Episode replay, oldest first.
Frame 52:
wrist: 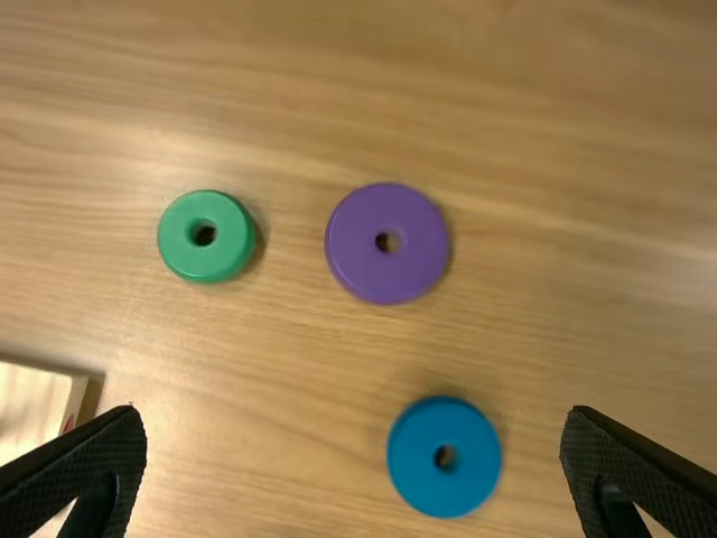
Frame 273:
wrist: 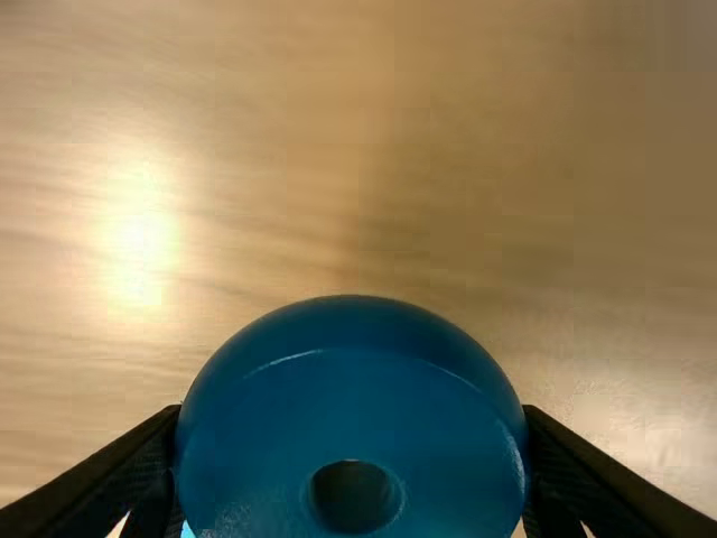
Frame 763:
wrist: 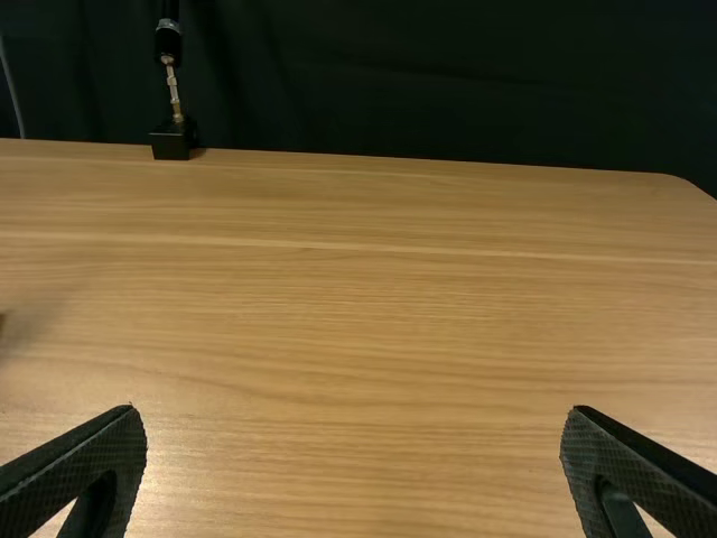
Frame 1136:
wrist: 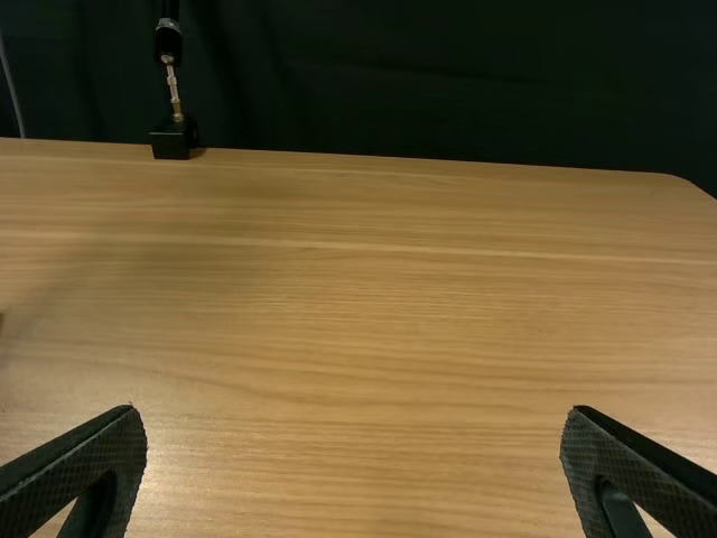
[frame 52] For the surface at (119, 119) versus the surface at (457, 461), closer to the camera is the surface at (457, 461).
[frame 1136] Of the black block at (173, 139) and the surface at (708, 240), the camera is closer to the surface at (708, 240).
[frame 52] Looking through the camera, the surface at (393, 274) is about 261mm away.
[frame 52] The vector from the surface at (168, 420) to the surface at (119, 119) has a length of 200mm.
